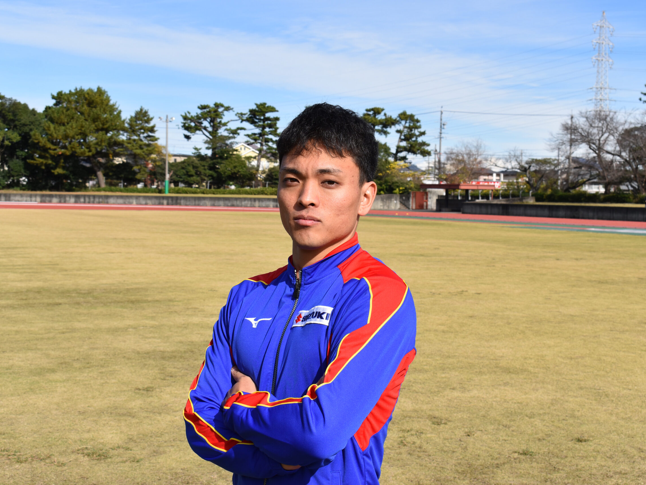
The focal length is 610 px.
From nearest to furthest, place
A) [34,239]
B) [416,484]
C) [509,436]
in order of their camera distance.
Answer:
[416,484] < [509,436] < [34,239]

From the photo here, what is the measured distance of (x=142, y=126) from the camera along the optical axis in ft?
247

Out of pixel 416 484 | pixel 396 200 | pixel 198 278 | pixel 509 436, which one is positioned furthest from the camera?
pixel 396 200

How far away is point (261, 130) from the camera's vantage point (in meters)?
78.6

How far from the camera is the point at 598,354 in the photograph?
19.8 ft

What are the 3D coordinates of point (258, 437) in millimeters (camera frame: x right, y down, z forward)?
(-176, 535, 1690)

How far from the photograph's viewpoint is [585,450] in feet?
12.6

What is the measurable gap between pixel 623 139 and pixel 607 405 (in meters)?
53.5

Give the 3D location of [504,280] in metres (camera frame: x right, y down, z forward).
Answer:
(3.29, 0.69, 11.03)

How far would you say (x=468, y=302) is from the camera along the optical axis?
29.1 ft

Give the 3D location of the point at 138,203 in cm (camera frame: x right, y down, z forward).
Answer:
(-1594, -334, 5343)

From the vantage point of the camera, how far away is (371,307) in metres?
1.76

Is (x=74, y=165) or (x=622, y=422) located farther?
(x=74, y=165)

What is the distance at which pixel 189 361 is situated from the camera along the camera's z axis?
18.7 ft

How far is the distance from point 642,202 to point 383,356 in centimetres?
5011

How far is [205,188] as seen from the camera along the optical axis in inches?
2765

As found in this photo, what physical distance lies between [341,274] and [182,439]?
8.69 ft

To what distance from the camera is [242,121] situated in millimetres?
78960

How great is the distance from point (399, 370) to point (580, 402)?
11.3ft

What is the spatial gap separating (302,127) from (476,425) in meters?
3.05

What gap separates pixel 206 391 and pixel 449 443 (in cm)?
240

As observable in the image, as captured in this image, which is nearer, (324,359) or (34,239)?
(324,359)

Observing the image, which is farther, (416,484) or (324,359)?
(416,484)
